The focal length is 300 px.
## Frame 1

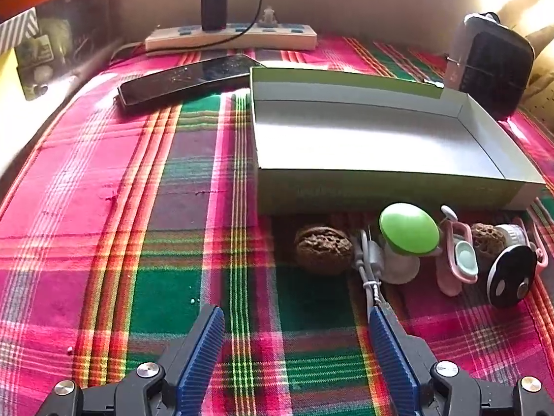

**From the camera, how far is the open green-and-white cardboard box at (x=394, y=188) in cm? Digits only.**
18

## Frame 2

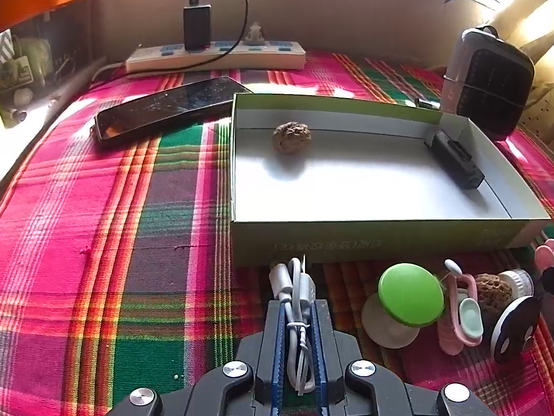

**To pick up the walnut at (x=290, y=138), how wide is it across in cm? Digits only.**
3

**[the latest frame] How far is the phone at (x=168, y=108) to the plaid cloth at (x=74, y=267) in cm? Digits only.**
18

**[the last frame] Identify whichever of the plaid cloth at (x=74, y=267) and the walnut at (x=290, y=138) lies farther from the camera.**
walnut

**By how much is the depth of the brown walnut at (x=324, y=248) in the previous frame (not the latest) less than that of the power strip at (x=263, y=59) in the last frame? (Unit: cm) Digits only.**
22

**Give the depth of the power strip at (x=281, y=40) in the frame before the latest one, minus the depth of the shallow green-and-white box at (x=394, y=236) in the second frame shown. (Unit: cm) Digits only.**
22

